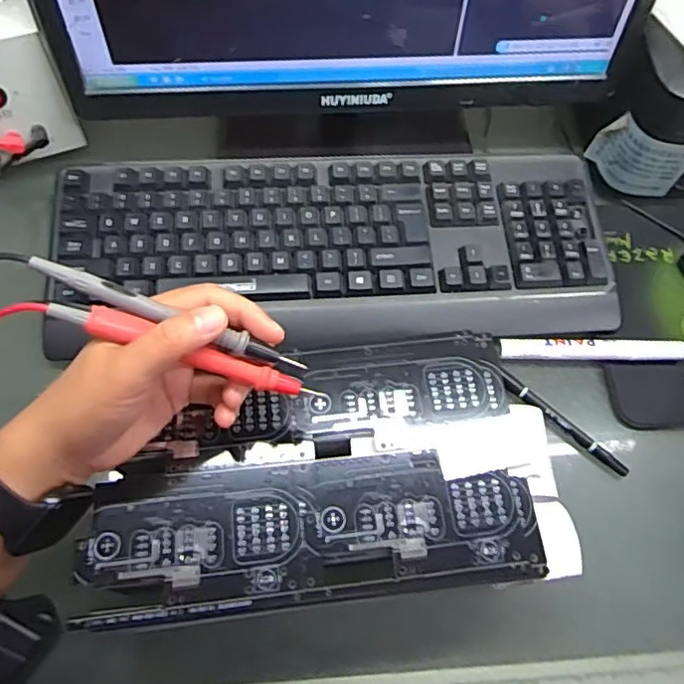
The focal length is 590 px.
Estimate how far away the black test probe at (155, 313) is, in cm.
29.9
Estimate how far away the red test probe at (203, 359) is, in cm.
30.1
